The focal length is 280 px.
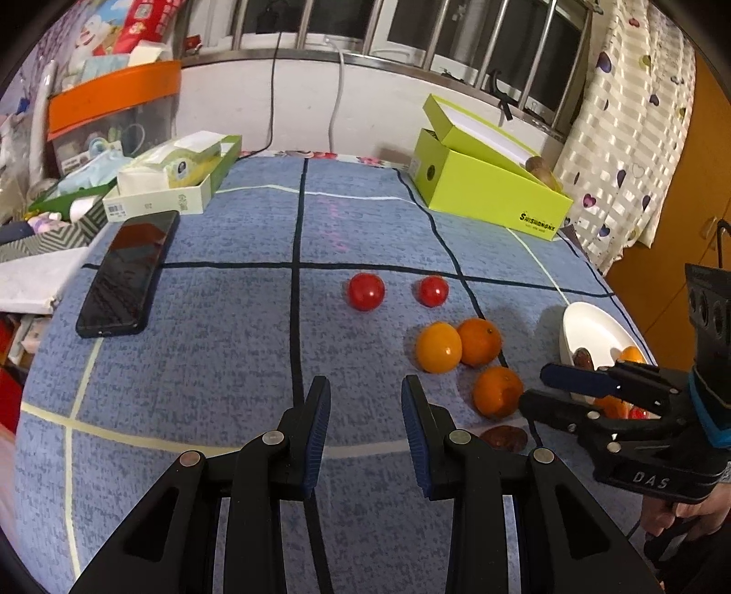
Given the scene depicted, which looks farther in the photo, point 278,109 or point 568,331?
point 278,109

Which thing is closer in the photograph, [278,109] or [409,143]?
[278,109]

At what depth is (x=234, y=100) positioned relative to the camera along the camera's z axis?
42.7 cm

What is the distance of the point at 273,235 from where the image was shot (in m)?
0.26

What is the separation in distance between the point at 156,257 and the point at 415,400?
24.0 centimetres

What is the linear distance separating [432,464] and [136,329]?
0.672 ft

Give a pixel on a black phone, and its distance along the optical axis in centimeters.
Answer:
(125,274), 17.7 centimeters

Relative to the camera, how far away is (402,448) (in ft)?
0.49

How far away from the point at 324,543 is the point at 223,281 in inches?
7.81

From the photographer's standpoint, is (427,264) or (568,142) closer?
(427,264)

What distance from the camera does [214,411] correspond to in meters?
0.14

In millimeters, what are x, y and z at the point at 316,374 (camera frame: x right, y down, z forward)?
(-30, 40, 172)

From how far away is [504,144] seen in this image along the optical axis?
427 mm

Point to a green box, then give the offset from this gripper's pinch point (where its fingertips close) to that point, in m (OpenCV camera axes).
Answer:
(491, 192), offset (0.188, -0.211, 0.231)

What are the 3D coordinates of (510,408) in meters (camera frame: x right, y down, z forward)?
(0.094, 0.063, 0.157)

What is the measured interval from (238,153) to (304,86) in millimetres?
221

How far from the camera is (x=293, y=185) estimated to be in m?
0.34

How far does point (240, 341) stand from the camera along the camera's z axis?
0.17m

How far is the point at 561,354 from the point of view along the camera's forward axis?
0.21 m
